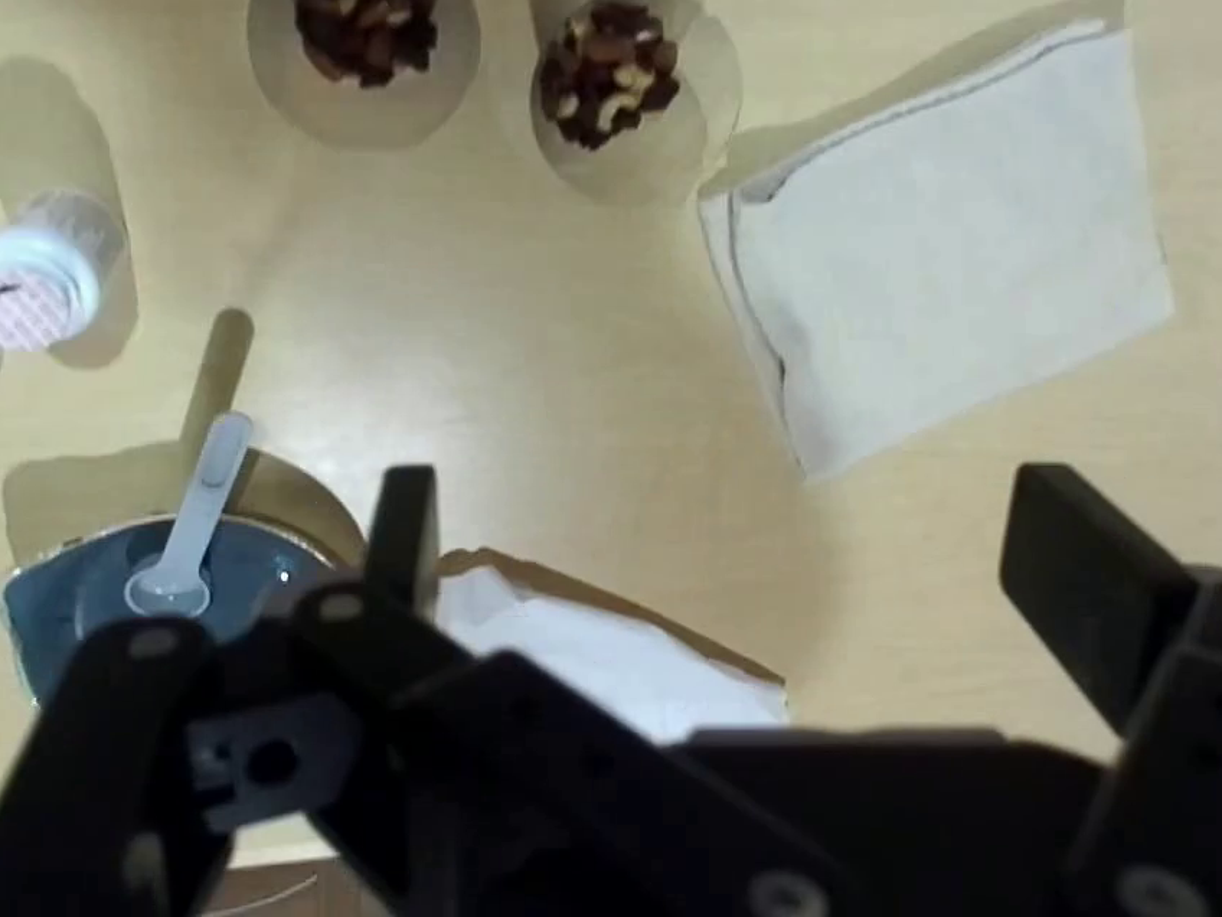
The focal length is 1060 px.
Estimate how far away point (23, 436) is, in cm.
52.8
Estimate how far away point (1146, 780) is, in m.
0.08
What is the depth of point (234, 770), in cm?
11.3
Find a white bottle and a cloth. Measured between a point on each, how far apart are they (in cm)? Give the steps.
White bottle: at (41, 270), depth ≈ 40.9 cm
Cloth: at (937, 258), depth ≈ 54.8 cm
Gap across the image ≈ 40.1 cm
Depth gap = 54.8 - 40.9 = 13.9 cm
Distance = sqrt(gap across the image^2 + depth gap^2) = sqrt(40.1^2 + 13.9^2) = 42.4 cm
